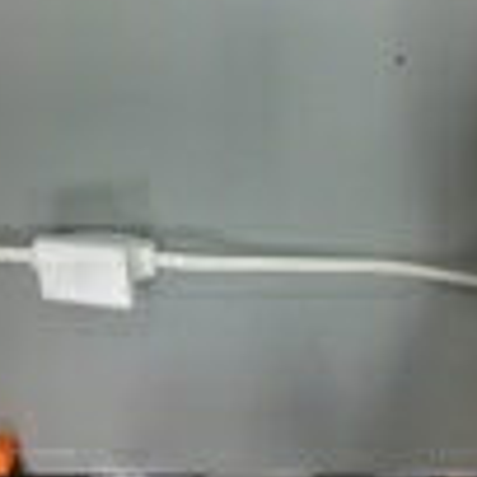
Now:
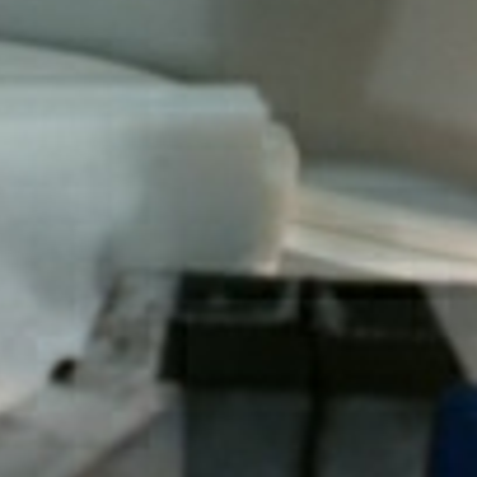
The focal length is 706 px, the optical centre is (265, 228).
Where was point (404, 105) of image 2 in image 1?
[177, 228]
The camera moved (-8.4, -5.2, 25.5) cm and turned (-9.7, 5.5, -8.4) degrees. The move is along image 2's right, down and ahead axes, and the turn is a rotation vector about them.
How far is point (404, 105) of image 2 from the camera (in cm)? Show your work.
Same point in image 1: (177, 228)
Lens distortion: small
Corrected for the turn = (177, 228) rotated by (9.7, -5.5, 8.4) degrees = (115, 88)
Disparity in x = 115 − 404 = -289 px
Pixels from centre = 115 − 265 = -150 px
Depth = (focal length × move right − pixels from centre × move ahead) ÷ disparity = (706 × (-8.4) − (-150) × 25.5) ÷ (-289) = (-5930.4 − (-3825)) ÷ (-289) = -2105.4 ÷ (-289) = 7.3 cm
